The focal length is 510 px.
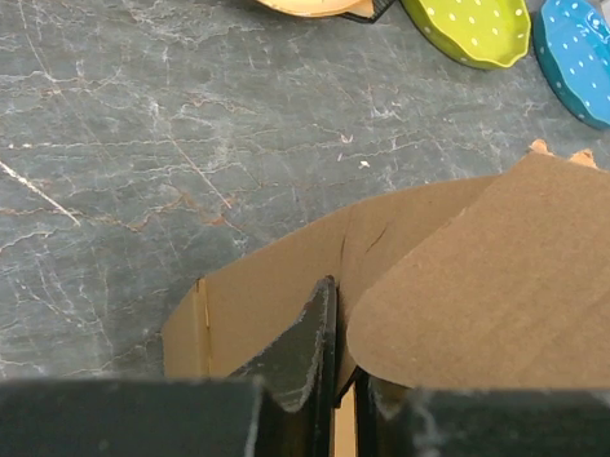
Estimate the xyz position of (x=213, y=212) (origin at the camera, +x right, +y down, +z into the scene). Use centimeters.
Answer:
(-5.7, -1.0, 32.6)

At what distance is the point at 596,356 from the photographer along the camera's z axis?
0.07 metres

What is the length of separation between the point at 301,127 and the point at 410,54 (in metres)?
0.16

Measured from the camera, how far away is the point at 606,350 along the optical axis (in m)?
0.07

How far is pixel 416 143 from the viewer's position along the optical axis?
43.6 cm

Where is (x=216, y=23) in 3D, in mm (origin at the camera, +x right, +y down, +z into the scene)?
(-63, -148, 371)

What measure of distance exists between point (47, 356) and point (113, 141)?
0.13 m

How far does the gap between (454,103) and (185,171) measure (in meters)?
0.28

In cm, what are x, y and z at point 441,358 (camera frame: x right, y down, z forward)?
(2.3, 2.2, 8.4)

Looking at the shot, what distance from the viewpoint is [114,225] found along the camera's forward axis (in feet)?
0.97

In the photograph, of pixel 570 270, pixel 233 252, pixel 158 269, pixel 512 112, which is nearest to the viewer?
pixel 570 270

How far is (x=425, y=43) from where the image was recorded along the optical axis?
1.588 ft

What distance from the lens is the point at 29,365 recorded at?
0.26m

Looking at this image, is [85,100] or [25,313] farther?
[85,100]

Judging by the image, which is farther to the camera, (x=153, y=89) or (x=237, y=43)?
(x=237, y=43)

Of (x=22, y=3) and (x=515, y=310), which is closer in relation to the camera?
(x=515, y=310)

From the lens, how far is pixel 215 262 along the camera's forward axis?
317mm

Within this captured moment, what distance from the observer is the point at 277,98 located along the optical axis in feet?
1.24

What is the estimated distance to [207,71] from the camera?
13.99 inches

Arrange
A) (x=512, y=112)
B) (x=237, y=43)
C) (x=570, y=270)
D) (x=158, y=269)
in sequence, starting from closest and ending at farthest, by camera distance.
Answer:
(x=570, y=270), (x=158, y=269), (x=237, y=43), (x=512, y=112)

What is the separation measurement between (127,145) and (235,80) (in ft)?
0.31

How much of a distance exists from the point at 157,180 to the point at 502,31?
1.405 ft

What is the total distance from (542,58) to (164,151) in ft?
1.54
